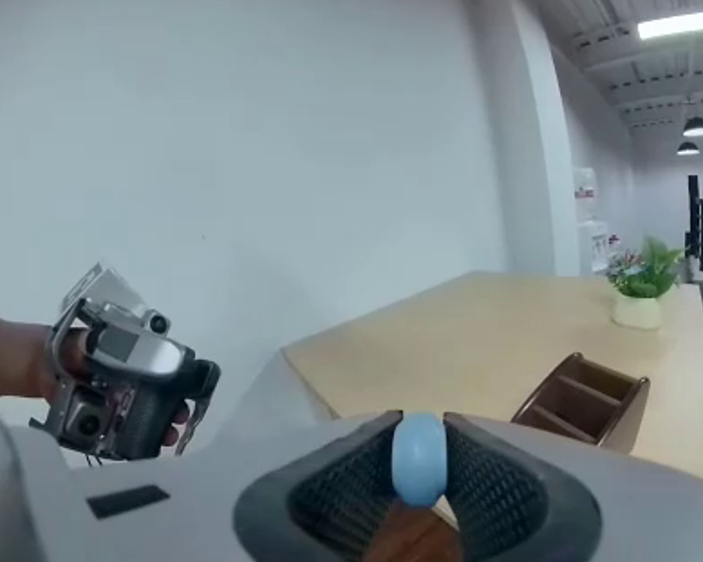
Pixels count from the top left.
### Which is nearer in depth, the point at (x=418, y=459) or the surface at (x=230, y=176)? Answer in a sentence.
That would be the point at (x=418, y=459).

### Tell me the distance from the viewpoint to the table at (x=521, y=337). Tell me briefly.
Depth: 520 millimetres.

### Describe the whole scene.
A gripper in the foreground holds a small rounded object near a light wooden table, which has a brown compartmented holder and a potted plant on it. At the left, a hand grips a handheld device with cameras on it in front of a plain pale wall. Ceiling lights and more of the room can be seen at the right.

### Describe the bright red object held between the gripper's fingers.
The object between the gripper's fingers is light blue, not red.

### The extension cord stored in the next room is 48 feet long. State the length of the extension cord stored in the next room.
The extension cord is 48 feet long.

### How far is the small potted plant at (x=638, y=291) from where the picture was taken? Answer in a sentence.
It's 347 millimetres away.

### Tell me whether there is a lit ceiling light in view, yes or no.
Yes, a bright light is on at the ceiling in the upper right.

